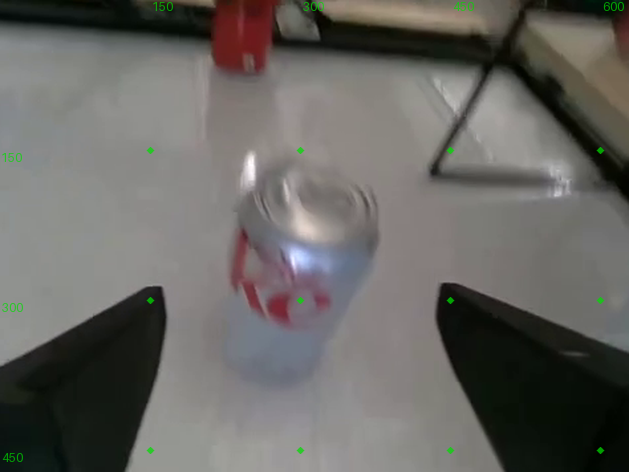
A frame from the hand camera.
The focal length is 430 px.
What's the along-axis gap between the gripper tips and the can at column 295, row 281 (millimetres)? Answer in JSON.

{"estimate_mm": 72}

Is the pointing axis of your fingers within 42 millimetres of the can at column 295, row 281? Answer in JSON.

{"estimate": true}

